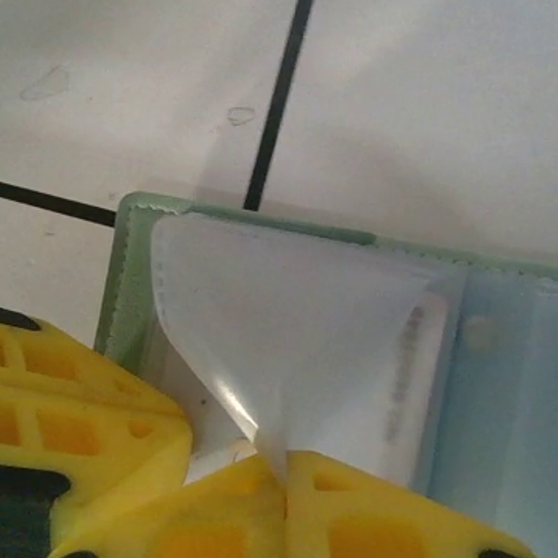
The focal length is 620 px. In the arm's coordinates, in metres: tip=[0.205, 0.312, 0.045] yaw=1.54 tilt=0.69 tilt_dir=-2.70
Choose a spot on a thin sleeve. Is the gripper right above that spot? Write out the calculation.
Thin sleeve: pixel (286, 327)
Going straight down, the gripper lands at: (327, 461)
Offset right in the picture ~ -0.006 m
Offset up in the picture ~ 0.025 m
Picture right, in the arm's axes = (cos(yaw), sin(yaw)) = (cos(1.54), sin(1.54)) = (0.031, 1.000)
Picture up, in the arm's axes = (-sin(yaw), cos(yaw)) = (-1.000, 0.031)
Move = offset right * picture right + offset up * picture up = -0.006 * (0.031, 1.000) + 0.025 * (-1.000, 0.031) = (-0.025, -0.005) m
Target = tip + move = (0.205, 0.312) + (-0.025, -0.005) = (0.180, 0.307) m
Distance to move = sqrt((-0.025)**2 + (-0.005)**2) = 0.025 m
Lined up (within 0.02 m)? 0.025 >= 0.02, so no
